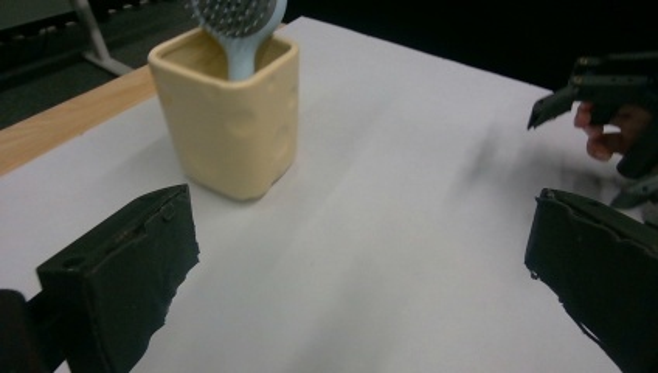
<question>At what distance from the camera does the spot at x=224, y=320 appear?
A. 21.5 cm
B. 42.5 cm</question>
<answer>A.</answer>
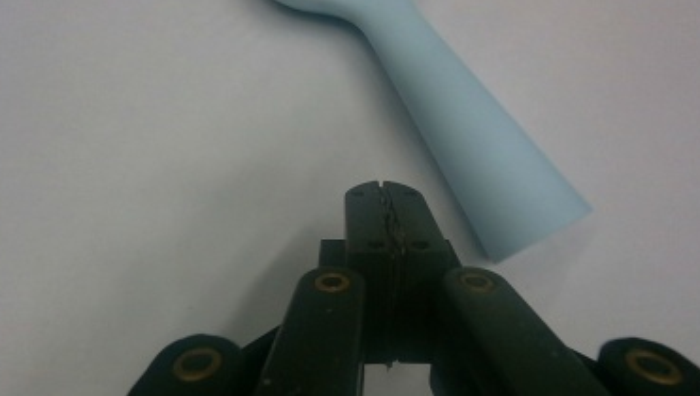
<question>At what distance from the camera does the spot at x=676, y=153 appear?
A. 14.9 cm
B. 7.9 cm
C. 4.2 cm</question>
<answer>A.</answer>
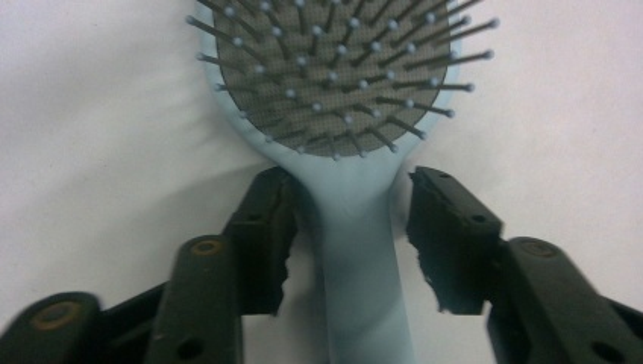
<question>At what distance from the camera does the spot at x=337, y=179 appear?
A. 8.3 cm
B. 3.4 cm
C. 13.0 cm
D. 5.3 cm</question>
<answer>A.</answer>
